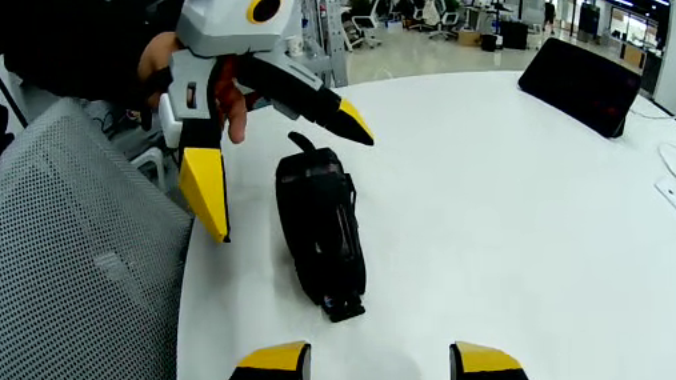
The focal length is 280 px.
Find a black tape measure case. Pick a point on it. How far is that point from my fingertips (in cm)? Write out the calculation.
Where the fingertips would meet: pixel (379, 342), depth ≈ 12.5 cm
Black tape measure case: pixel (316, 195), depth ≈ 15.7 cm
Ahead = object depth - fingertip depth = 15.7 - 12.5 = 3.2 cm
Right of the fingertips ≈ -3.4 cm
Down from the fingertips ≈ -7.2 cm
Total distance = √(ahead² + right² + down²) = √(3.2² + (-3.4)² + (-7.2)²) = 8.6 cm
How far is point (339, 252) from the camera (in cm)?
16.3
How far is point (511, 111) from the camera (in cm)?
38.9
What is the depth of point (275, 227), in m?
0.247
